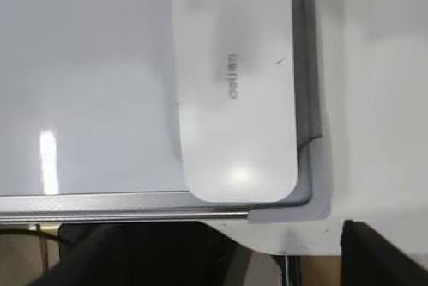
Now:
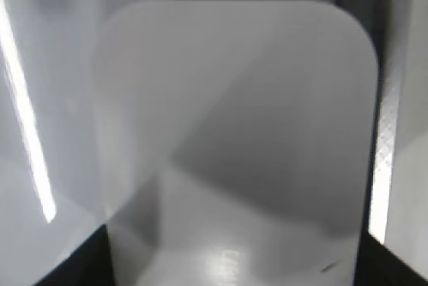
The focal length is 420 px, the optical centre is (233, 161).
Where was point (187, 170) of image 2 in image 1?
[216, 17]
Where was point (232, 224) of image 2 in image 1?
[236, 42]
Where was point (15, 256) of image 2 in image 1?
[111, 119]
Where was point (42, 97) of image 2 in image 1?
[145, 17]
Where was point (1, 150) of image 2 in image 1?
[118, 48]
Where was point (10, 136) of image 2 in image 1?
[124, 40]
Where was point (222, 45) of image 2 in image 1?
out of view
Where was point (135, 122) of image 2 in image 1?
out of view
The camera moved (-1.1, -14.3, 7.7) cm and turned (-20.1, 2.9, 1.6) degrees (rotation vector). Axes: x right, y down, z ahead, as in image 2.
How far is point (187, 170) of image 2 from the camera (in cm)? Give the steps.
Same point in image 1: (216, 17)
Lens distortion: small
Corrected for the turn = (216, 17) rotated by (20.1, -2.9, -1.6) degrees = (181, -179)
Disparity in y = -179 - 170 = -349 px
Pixels from centre = -179 - 161 = -340 px
Depth = (focal length * move down - pixels from centre * move ahead) / disparity = (420 * (-14.3) - (-340) * 7.7) / (-349) = (-6006 - (-2618)) / (-349) = -3388 / (-349) = 9.7 cm
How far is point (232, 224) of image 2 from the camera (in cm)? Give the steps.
Same point in image 1: (236, 42)
Lens distortion: small
Corrected for the turn = (236, 42) rotated by (20.1, -2.9, -1.6) degrees = (207, -143)
Disparity in y = -143 - 224 = -367 px
Pixels from centre = -143 - 161 = -304 px
Depth = (focal length * move down - pixels from centre * move ahead) / disparity = (420 * (-14.3) - (-304) * 7.7) / (-367) = (-6006 - (-2340.8)) / (-367) = -3665.2 / (-367) = 10.0 cm
